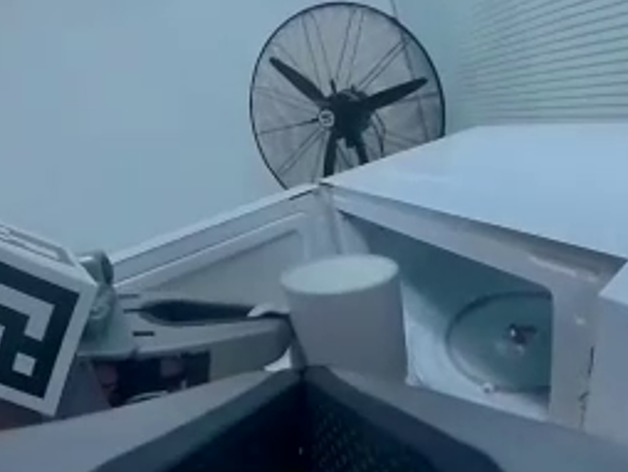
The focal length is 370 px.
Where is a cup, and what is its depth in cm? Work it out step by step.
Position in the image: (342, 305)
Edge pixels: (291, 325), (402, 315)
Size in pixels = sqrt((402 - 291)**2 + (325 - 315)**2) = 111 px
Actual size ~ 7.2 cm
Distance = focal length * actual size / size in pixels = 370 * 7.2 / 111 = 24.0 cm
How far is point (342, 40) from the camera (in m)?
1.23
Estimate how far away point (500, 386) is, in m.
0.31
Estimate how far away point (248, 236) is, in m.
0.40
